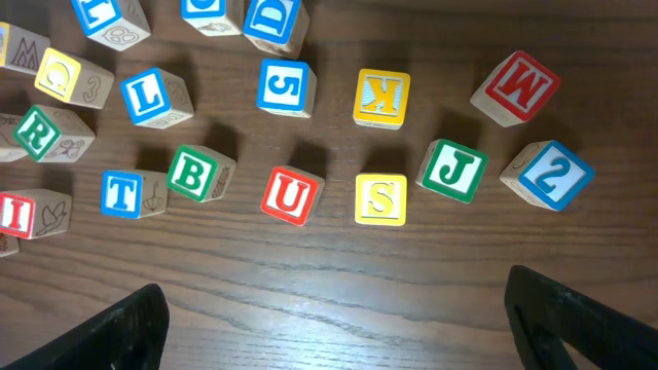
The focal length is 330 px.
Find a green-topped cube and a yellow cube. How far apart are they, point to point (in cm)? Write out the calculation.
Green-topped cube: at (453, 165), depth ≈ 19.1 cm
Yellow cube: at (380, 205), depth ≈ 19.9 cm
Gap in the image plane ≈ 4.7 cm
Depth gap = 19.9 − 19.1 = 0.8 cm
Distance = √(gap in the image plane² + depth gap²) = √(4.7² + 0.8²) = 4.8 cm
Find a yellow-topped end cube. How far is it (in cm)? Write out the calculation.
Location: (58, 73)
Edges: (51, 94), (66, 54)
Apparent span = √((66 − 51)² + (94 − 54)²) = 43 px
True span ≈ 3.0 cm
Distance from the camera = focal length × true span ÷ apparent span = 330 × 3.0 ÷ 43 = 23.0 cm
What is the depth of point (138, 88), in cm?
21.8
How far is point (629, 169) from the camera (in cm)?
20.5
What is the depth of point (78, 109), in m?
0.26
